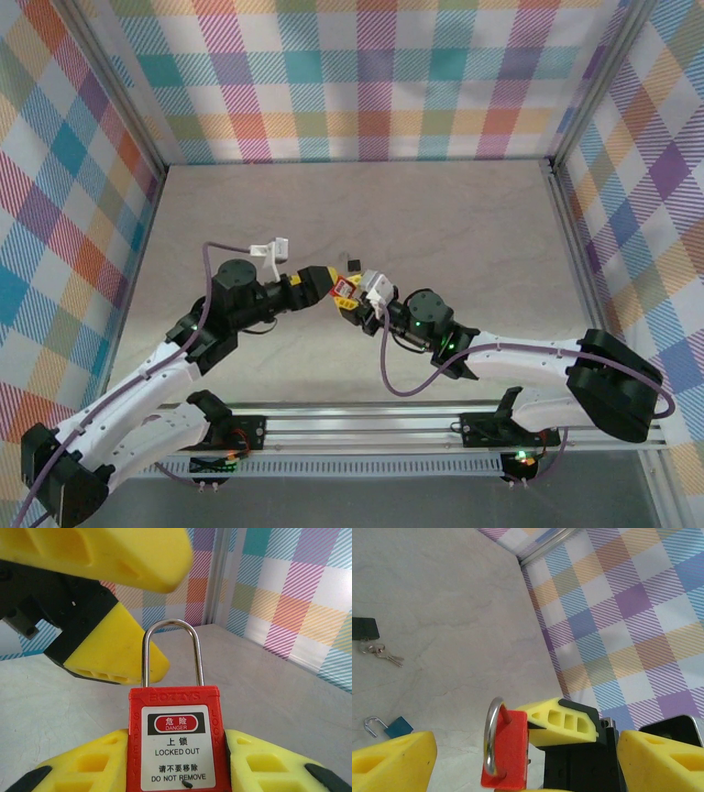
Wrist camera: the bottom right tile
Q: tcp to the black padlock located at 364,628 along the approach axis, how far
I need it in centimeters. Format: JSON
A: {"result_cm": 19.9}
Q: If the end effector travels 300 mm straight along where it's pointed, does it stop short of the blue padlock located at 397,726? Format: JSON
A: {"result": false}
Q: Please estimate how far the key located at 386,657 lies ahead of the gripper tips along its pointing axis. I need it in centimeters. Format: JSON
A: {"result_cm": 20.0}
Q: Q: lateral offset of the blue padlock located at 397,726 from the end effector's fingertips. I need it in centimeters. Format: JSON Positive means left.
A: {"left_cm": 16.1}
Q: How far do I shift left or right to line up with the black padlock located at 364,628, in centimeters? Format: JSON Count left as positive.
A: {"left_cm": 20.8}
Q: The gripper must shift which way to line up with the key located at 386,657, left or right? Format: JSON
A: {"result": "left"}
